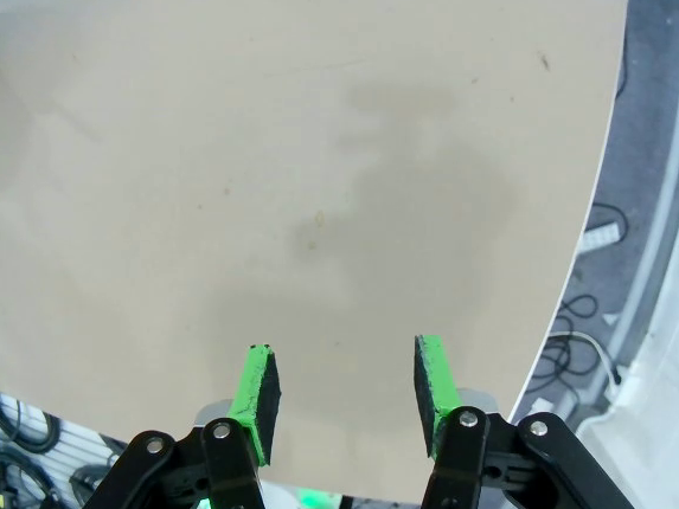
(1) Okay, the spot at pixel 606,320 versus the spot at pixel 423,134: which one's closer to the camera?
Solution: spot at pixel 423,134
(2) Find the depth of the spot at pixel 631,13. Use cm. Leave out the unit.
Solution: 106.9
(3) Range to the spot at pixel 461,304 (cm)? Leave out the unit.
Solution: 35.7
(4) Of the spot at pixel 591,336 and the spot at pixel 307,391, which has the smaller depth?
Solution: spot at pixel 307,391
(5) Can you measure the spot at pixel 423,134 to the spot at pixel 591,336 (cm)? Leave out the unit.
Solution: 140.0
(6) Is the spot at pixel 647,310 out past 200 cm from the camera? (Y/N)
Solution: N.
